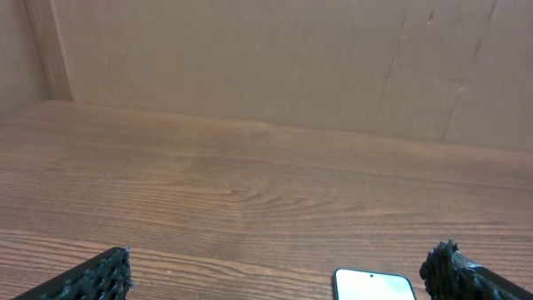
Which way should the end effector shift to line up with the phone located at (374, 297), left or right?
right
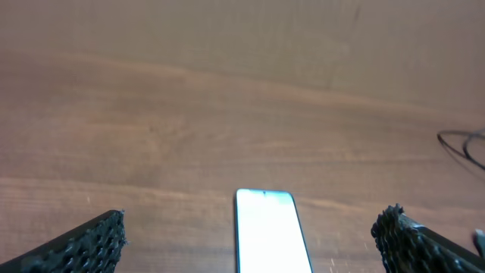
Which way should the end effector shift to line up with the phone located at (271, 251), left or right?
right
